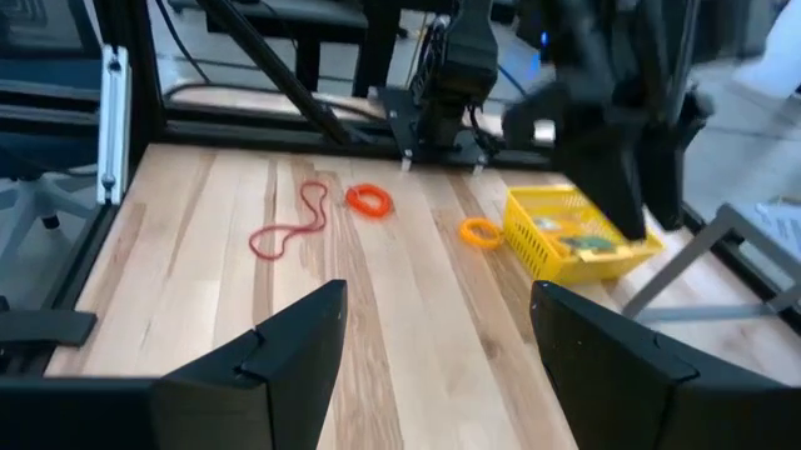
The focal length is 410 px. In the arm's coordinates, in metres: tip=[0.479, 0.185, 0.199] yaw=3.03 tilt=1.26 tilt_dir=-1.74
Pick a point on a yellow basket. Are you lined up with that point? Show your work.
Yellow basket: at (538, 204)
Where the gripper would land, going straight down: below the image
Error right in the image ≈ 0.187 m
Error up in the image ≈ 0.320 m
Image right, in the arm's axes = (cos(yaw), sin(yaw)) = (cos(3.03), sin(3.03)) = (-0.994, 0.111)
Image up, in the arm's axes = (-sin(yaw), cos(yaw)) = (-0.111, -0.994)
Move = error right · image right + error up · image up = 0.187 · (-0.994, 0.111) + 0.320 · (-0.111, -0.994) = (-0.221, -0.297) m
Target = tip + move = (0.479, 0.185) + (-0.221, -0.297) = (0.258, -0.112) m
Distance to move = √((-0.221)² + (-0.297)²) = 0.370 m
Lined up (within 0.02 m)? 0.370 ≥ 0.02, so no
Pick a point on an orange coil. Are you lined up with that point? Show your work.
Orange coil: at (359, 191)
Where the gripper would land, going straight down: below the image
Error right in the image ≈ -0.024 m
Error up in the image ≈ 0.327 m
Image right, in the arm's axes = (cos(yaw), sin(yaw)) = (cos(3.03), sin(3.03)) = (-0.994, 0.111)
Image up, in the arm's axes = (-sin(yaw), cos(yaw)) = (-0.111, -0.994)
Move = error right · image right + error up · image up = -0.024 · (-0.994, 0.111) + 0.327 · (-0.111, -0.994) = (-0.012, -0.328) m
Target = tip + move = (0.479, 0.185) + (-0.012, -0.328) = (0.467, -0.143) m
Distance to move = √((-0.012)² + (-0.328)²) = 0.328 m
Lined up (within 0.02 m)? 0.328 ≥ 0.02, so no
